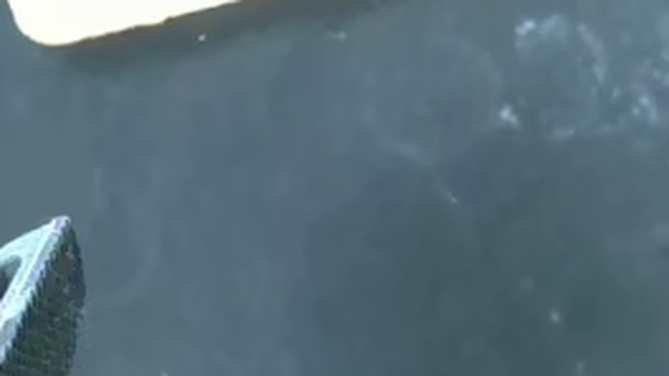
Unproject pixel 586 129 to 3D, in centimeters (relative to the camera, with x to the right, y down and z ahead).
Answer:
(12.2, -2.7, 40.1)

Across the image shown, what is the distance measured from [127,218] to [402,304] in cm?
13.8

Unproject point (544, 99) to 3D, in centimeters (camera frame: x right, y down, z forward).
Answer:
(10.3, -4.3, 41.1)

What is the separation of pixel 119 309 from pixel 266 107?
0.410 ft

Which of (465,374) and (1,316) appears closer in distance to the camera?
(1,316)

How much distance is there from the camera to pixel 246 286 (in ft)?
1.208

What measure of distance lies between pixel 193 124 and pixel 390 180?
104 millimetres

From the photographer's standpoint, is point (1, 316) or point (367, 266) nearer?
point (1, 316)

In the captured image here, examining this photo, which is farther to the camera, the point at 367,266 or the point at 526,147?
the point at 526,147

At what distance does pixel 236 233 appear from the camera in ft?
1.255

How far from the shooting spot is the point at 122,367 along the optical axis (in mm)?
350

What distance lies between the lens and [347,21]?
441 millimetres

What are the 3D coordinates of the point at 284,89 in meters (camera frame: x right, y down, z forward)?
(-0.026, -0.049, 0.421)

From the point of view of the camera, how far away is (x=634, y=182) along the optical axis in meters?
0.386

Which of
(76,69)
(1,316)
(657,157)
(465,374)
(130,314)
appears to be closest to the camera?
(1,316)

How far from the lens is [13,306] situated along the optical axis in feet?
0.322

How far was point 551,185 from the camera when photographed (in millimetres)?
387

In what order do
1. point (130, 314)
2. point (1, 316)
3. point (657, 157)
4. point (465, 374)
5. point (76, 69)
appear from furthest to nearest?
point (76, 69), point (657, 157), point (130, 314), point (465, 374), point (1, 316)

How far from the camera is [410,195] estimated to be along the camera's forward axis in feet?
1.273

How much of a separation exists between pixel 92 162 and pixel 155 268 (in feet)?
0.228

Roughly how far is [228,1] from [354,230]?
0.156 metres

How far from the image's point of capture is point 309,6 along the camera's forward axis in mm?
447

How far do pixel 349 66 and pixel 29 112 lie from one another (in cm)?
16.7
